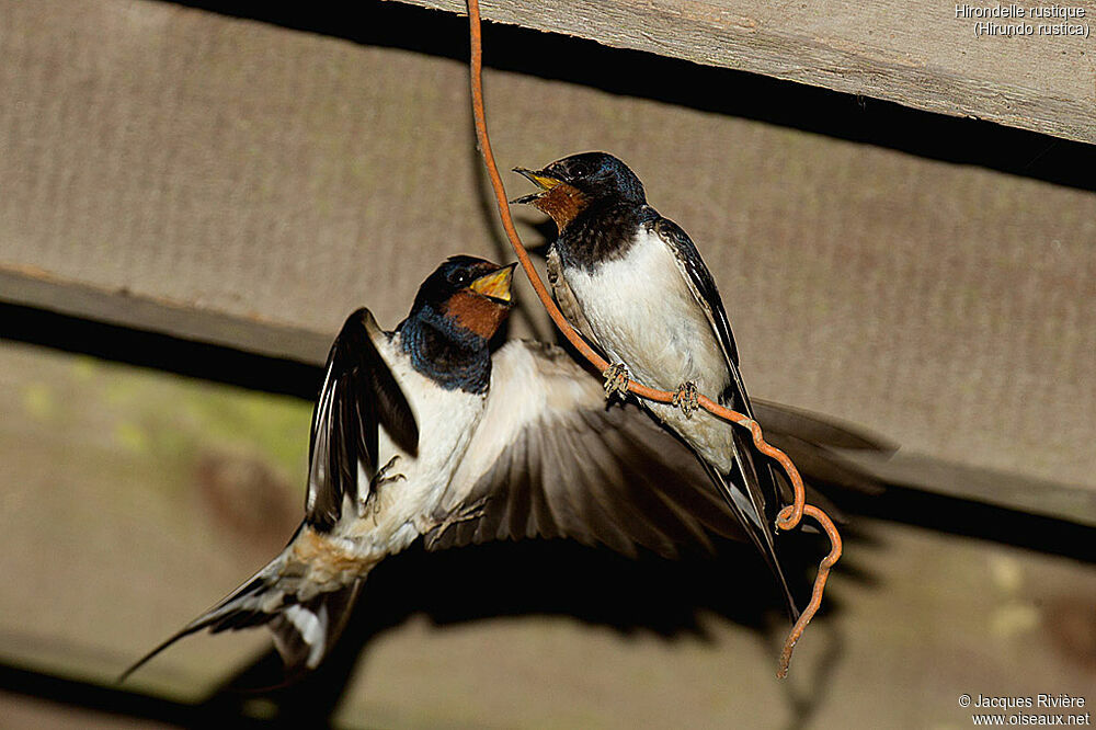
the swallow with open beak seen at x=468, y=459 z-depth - 546 millimeters
